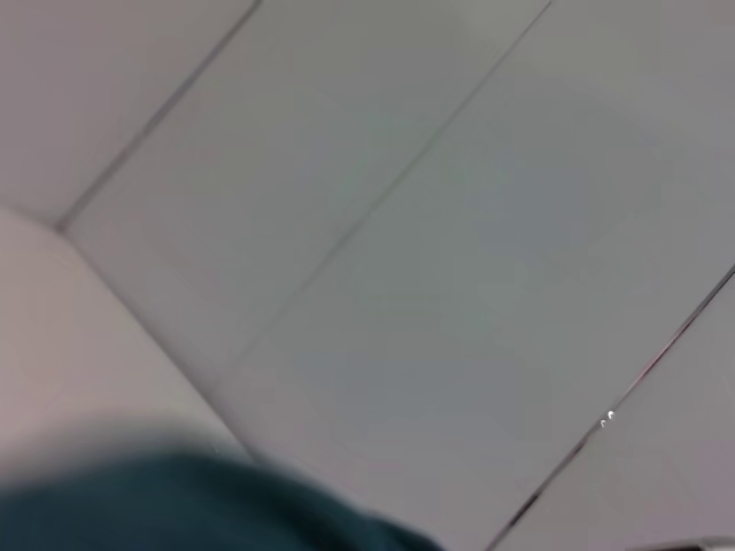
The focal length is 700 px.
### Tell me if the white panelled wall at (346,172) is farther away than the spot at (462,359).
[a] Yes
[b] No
[a] Yes

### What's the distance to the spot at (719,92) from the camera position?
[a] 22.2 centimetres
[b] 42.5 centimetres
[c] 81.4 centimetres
[c] 81.4 centimetres

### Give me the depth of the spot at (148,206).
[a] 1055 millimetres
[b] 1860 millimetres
[a] 1055 millimetres

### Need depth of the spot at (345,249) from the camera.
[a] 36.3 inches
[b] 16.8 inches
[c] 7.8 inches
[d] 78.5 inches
[a] 36.3 inches

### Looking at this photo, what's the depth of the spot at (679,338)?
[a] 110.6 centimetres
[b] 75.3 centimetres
[b] 75.3 centimetres

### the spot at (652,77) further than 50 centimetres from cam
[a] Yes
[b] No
[a] Yes

